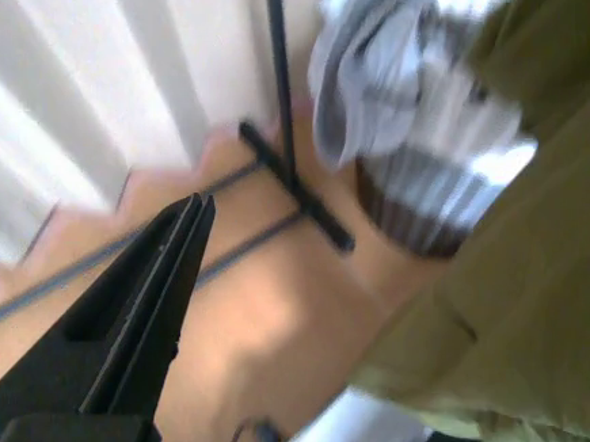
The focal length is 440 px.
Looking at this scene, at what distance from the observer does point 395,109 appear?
57.3 cm

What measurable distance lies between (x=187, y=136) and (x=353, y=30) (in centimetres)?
50.7

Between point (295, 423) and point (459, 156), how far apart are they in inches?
20.14

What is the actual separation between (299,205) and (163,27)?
41.8cm

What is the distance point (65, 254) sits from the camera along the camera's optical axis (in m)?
0.931

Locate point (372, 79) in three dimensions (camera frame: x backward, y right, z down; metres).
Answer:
(-0.548, 0.099, -0.178)

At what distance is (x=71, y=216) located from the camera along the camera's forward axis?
0.960 m

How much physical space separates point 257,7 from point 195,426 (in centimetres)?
75.4

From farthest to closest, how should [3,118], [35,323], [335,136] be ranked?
1. [35,323]
2. [3,118]
3. [335,136]

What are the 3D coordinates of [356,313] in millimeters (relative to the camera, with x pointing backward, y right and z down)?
(-841, 120, 178)

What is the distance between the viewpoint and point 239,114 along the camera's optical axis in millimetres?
1044

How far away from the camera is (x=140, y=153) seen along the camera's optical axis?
0.944 m

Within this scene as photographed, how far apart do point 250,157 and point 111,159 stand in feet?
0.934

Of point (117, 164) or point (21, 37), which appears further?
point (117, 164)

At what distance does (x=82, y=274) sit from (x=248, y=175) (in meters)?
0.390

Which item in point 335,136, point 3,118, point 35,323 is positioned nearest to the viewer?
point 335,136

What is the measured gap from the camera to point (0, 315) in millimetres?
880

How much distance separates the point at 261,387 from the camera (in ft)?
2.583

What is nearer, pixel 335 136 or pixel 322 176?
pixel 335 136

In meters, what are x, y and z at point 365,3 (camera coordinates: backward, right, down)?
(-0.512, 0.084, -0.255)

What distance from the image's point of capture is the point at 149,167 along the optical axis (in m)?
0.985

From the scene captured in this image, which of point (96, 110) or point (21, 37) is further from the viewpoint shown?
point (96, 110)

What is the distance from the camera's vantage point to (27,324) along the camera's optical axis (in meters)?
0.873
